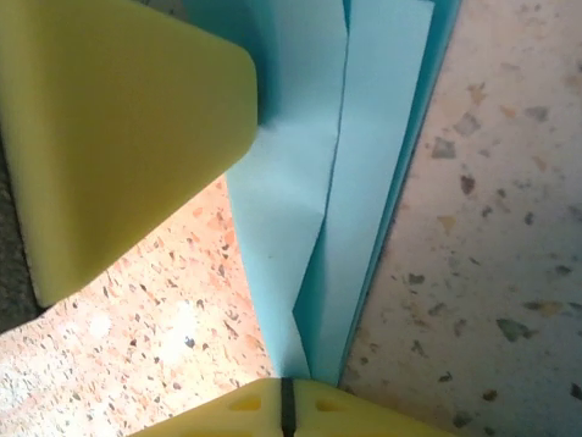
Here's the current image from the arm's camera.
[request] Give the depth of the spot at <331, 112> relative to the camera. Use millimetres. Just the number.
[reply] 71
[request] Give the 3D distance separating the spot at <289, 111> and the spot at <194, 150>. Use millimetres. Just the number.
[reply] 19
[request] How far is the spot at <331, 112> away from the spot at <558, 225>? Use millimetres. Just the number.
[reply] 34
